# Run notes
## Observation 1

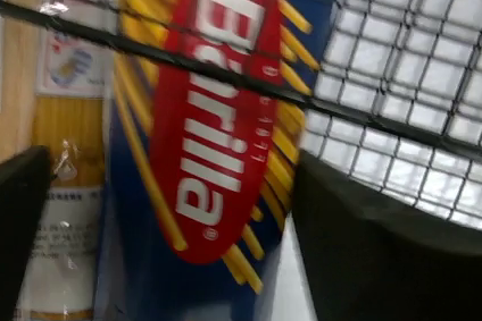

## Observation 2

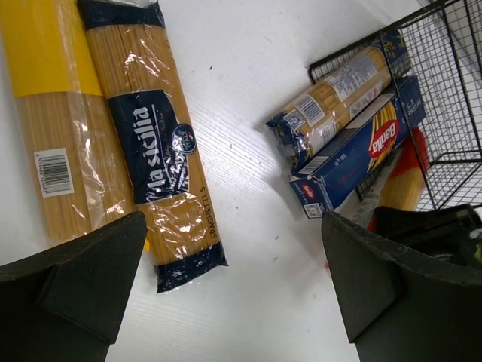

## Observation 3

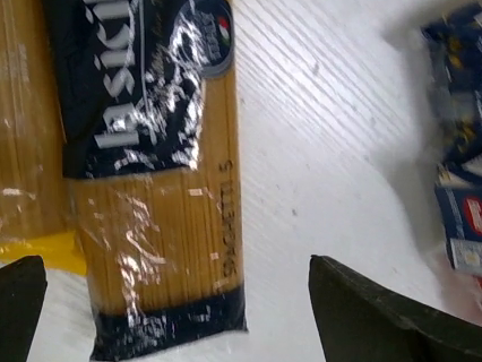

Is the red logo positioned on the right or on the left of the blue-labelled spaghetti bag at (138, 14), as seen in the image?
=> Right.
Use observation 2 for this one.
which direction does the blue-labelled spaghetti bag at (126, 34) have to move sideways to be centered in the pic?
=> Right.
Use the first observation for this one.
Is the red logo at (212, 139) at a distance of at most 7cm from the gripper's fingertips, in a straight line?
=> Yes.
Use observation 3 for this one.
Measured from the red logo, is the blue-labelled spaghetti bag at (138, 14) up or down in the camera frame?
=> Up.
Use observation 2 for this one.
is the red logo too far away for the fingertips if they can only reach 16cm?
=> Yes.
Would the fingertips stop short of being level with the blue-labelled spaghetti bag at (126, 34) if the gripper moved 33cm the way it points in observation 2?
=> No.
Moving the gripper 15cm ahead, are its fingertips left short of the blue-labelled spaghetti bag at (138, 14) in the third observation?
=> No.
